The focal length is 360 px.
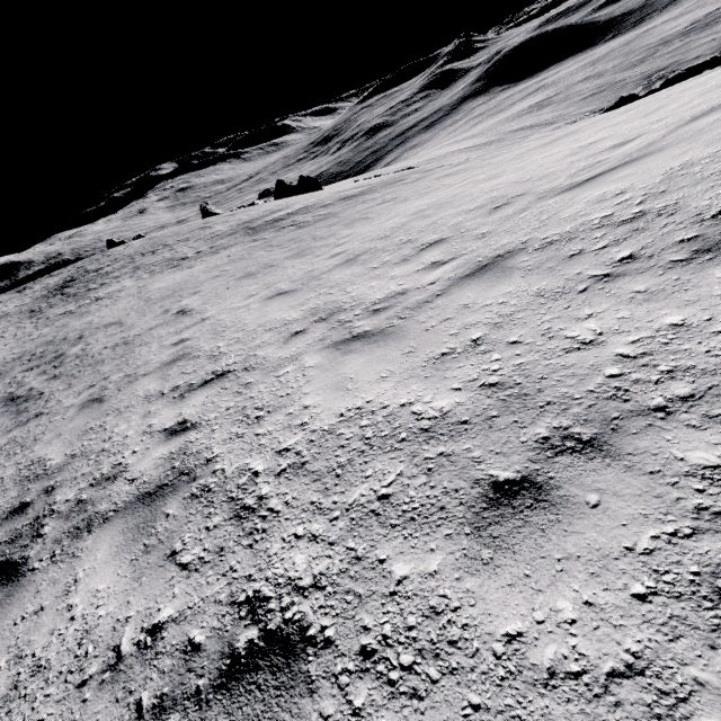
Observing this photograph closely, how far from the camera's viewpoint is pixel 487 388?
237cm

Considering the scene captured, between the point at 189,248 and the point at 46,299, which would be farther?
the point at 46,299

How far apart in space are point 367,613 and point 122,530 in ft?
8.64

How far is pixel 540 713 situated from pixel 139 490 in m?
3.70

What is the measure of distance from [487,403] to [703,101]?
7307 mm

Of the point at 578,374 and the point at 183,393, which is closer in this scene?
the point at 578,374

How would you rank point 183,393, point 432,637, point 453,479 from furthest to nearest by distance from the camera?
point 183,393 > point 453,479 > point 432,637

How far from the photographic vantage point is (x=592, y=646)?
1.16m

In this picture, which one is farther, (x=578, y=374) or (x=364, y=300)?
(x=364, y=300)

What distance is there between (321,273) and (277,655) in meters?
7.14

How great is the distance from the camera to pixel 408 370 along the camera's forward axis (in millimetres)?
3062

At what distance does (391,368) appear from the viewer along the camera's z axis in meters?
3.22

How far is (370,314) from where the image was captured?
4809 millimetres

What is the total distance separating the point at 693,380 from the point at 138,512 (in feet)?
13.5

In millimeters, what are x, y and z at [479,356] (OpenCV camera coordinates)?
(901, -30, 2734)

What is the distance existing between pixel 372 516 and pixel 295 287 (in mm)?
6453

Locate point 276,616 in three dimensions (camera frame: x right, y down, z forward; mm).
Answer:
(-415, 1268, 1784)

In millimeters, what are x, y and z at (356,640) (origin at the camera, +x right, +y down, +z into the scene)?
(-17, 1182, 1521)

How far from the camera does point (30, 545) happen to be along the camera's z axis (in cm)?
370

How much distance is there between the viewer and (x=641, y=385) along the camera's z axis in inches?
71.9

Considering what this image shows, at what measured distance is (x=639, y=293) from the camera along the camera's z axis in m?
2.45

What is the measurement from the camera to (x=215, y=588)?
2.11 metres

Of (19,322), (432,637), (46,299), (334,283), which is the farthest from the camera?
(46,299)
